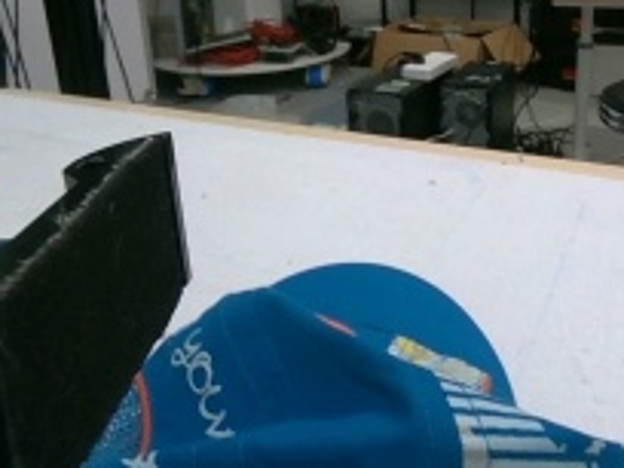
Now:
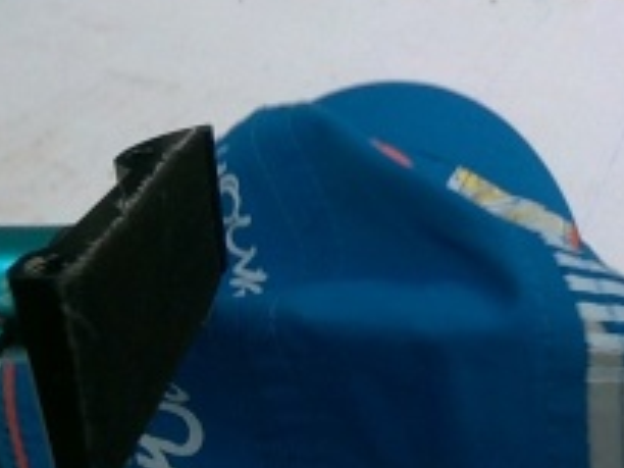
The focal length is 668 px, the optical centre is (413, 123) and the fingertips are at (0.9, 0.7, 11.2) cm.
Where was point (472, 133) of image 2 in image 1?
[412, 304]
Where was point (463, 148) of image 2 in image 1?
[402, 318]
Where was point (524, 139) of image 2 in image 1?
[461, 306]
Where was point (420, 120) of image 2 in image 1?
[365, 296]
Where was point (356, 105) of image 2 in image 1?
[308, 287]
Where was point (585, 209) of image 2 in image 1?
[518, 365]
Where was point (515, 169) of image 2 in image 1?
[449, 334]
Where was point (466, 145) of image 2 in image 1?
[405, 315]
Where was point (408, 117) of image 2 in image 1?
[354, 294]
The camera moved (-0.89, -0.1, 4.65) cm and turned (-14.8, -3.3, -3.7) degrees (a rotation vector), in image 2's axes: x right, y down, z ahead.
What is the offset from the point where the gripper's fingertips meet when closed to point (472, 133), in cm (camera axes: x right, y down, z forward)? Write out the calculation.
Same point in image 1: (412, 304)
Lens distortion: small
Corrected for the turn = (412, 304) rotated by (14.8, 3.3, 3.7) degrees = (444, 128)
Shift in x = 444 − 472 = -28 px
Pixels from centre = 444 − 413 = 31 px
Depth = (focal length × move right − pixels from centre × move ahead) ÷ shift = (668 × (-0.89) − 31 × 4.65) ÷ (-28) = (-594.52 − 144.15) ÷ (-28) = -738.67 ÷ (-28) = 26.4 cm
Right of the camera = (x − centre x) × depth ÷ focal length = (472 − 413) × 26.4 ÷ 668 = 2.3 cm
Down from the camera = (y − centre y) × depth ÷ focal length = (133 − 123) × 26.4 ÷ 668 = 0.4 cm
From the fingertips = (right, down, depth) − fingertips = (2.3, 0.4, 26.4) − (0.9, 0.7, 11.2) = (1.4, -0.3, 15.2) cm
Is that point where the fingertips would close? no
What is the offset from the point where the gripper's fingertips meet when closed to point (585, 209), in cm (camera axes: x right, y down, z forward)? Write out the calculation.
Same point in image 1: (518, 365)
Lens distortion: small
Corrected for the turn = (518, 365) rotated by (14.8, 3.3, 3.7) degrees = (541, 191)
Shift in x = 541 − 585 = -44 px
Pixels from centre = 541 − 413 = 128 px
Depth = (focal length × move right − pixels from centre × move ahead) ÷ shift = (668 × (-0.89) − 128 × 4.65) ÷ (-44) = (-594.52 − 595.2) ÷ (-44) = -1189.72 ÷ (-44) = 27.0 cm
Right of the camera = (x − centre x) × depth ÷ focal length = (585 − 413) × 27.0 ÷ 668 = 7.0 cm
Down from the camera = (y − centre y) × depth ÷ focal length = (209 − 123) × 27.0 ÷ 668 = 3.5 cm
From the fingertips = (right, down, depth) − fingertips = (7.0, 3.5, 27.0) − (0.9, 0.7, 11.2) = (6.1, 2.8, 15.8) cm
Is that point where the fingertips would close? no
